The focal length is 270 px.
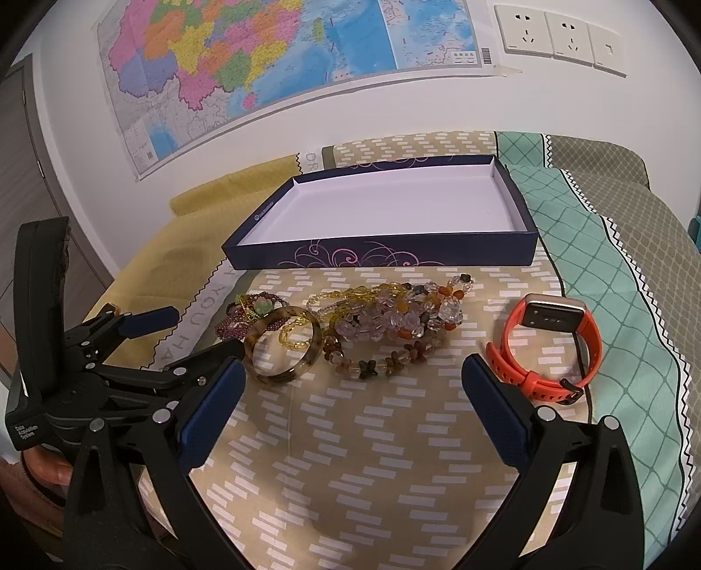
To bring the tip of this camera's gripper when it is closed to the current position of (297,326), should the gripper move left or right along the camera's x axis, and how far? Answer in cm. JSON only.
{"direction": "left", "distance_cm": 4.3}

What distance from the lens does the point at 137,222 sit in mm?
745

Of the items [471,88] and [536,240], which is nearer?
[536,240]

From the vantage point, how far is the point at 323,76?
354mm

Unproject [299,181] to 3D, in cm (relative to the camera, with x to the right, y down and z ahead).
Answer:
(-8.3, -15.6, 39.2)

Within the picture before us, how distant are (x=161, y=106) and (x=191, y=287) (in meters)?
0.54

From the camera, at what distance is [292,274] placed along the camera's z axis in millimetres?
251

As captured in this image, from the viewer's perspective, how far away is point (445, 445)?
0.366 ft

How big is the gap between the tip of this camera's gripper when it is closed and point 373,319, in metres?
0.04

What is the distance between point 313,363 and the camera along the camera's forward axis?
0.17 meters

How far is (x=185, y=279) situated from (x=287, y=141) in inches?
12.53

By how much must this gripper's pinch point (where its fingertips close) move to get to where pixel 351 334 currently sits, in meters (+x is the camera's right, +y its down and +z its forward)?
(-0.002, -0.003, 0.041)

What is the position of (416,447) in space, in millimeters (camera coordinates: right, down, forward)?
(32, 84, 115)

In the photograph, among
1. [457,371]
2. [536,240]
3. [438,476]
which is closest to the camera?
[438,476]

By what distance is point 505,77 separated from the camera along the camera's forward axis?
277 millimetres

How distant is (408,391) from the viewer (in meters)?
0.14

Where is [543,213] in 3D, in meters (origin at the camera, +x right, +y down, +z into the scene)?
(0.196, -0.071, 0.221)

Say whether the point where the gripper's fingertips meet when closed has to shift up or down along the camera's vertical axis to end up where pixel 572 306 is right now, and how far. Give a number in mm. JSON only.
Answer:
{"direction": "up", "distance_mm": 22}

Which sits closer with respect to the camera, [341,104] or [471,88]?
[471,88]

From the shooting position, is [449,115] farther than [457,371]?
Yes

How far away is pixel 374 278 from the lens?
218 millimetres

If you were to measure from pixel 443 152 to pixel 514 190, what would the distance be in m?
0.20

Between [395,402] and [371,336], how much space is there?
43 millimetres

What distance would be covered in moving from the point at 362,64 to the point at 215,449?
0.51 metres

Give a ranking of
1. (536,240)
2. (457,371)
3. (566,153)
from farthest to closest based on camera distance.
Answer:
1. (566,153)
2. (536,240)
3. (457,371)

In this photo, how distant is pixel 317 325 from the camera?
0.19m

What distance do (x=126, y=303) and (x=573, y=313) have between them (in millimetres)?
523
